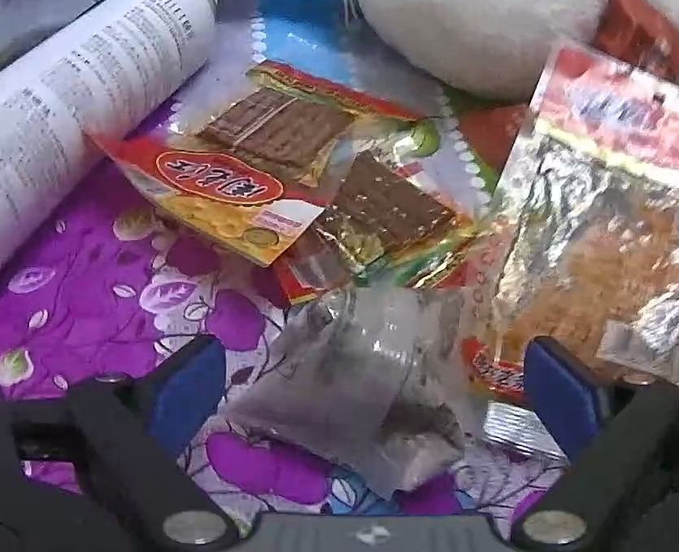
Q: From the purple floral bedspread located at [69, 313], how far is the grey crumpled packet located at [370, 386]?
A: Around 4.3 inches
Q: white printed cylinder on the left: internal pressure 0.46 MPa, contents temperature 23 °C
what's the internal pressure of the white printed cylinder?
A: 0.46 MPa
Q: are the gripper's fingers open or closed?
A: the fingers are open, with a wide gap between them.
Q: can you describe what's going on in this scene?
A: a gripper with two blue-padded fingers is reaching over a colourful fabric with purple areas and leaf patterns. several shiny snack-style packets are spread out in front of it, along with a crumpled translucent bag. a white cylinder with printed text lies off to the left, and there's a rounded whitish object at the back.
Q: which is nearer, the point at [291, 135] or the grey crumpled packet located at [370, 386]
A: The grey crumpled packet located at [370, 386]
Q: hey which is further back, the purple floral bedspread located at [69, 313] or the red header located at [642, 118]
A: The red header
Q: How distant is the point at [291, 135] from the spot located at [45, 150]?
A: Around 4.2 inches
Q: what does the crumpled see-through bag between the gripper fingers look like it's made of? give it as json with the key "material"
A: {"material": "plastic"}
